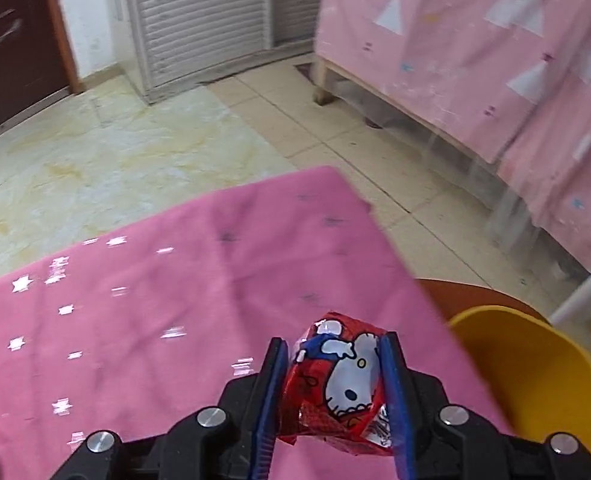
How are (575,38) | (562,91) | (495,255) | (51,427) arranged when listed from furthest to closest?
(495,255) → (562,91) → (575,38) → (51,427)

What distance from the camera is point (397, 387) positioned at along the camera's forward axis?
0.282 ft

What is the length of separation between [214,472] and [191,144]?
5.269ft

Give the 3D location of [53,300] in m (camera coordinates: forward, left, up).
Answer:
(0.229, 0.180, -0.042)

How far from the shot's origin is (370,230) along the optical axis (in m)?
0.27

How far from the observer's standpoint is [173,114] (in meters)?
1.69

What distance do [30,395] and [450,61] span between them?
132.3 centimetres

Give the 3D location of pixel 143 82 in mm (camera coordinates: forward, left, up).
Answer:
(1655, 787, 801)

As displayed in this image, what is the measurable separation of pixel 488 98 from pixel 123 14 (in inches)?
64.25

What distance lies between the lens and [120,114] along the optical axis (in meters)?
1.73

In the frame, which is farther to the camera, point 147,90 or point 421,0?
point 147,90

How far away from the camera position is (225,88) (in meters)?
1.83

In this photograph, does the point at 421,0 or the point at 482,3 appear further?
the point at 421,0

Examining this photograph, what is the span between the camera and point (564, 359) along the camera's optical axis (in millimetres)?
324

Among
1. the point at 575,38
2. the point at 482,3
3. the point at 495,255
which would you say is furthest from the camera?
the point at 495,255

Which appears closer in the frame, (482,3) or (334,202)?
(334,202)

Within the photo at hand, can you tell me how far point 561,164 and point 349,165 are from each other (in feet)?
2.65

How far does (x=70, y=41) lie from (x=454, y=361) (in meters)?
2.44

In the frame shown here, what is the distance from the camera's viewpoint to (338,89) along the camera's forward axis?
164.7 centimetres

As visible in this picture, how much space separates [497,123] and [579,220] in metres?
0.40

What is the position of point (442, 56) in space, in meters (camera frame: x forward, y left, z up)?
(1.079, -0.483, 0.635)

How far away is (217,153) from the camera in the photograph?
149.5 centimetres

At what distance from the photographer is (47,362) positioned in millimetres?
201
